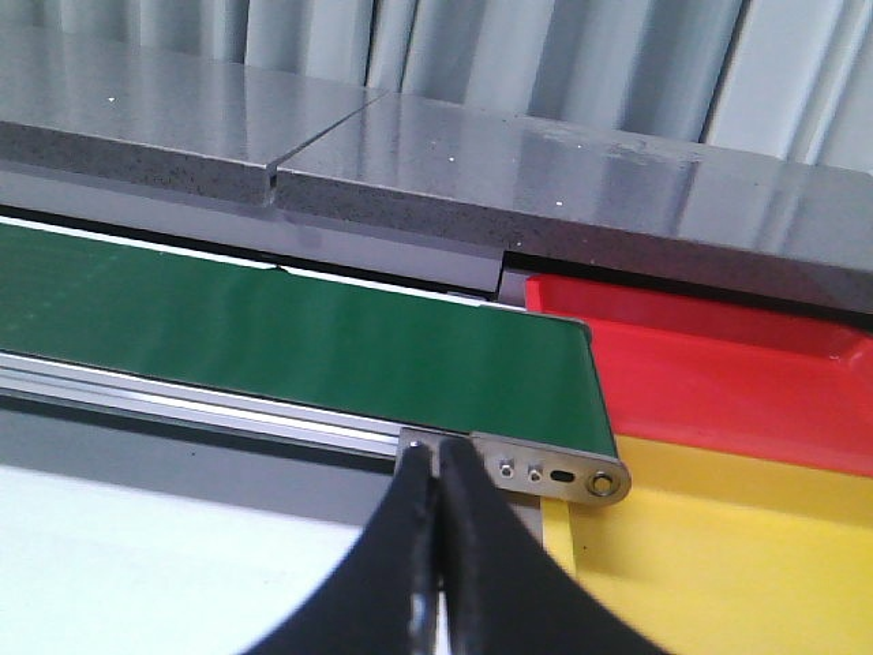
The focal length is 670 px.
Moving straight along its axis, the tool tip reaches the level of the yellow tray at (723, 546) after 20.6 cm.
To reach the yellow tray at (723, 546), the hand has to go right.
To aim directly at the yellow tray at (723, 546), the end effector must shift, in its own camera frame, down.
